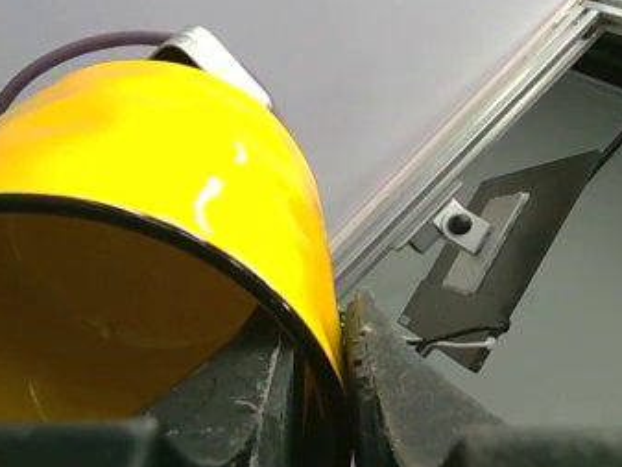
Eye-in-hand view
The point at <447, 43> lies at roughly 0.716 m from the camera.
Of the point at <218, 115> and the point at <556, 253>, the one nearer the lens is the point at <218, 115>.
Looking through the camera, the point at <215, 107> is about 0.145 m away.
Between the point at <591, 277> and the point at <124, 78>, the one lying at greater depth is the point at <591, 277>.
